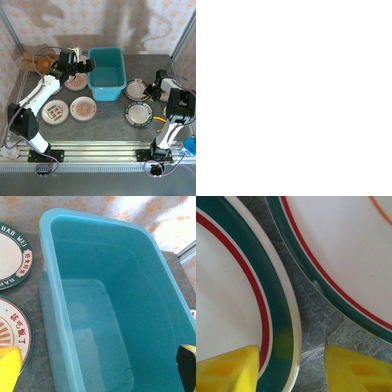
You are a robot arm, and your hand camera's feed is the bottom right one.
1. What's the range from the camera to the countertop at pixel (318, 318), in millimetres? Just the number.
92
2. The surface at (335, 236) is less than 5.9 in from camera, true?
yes
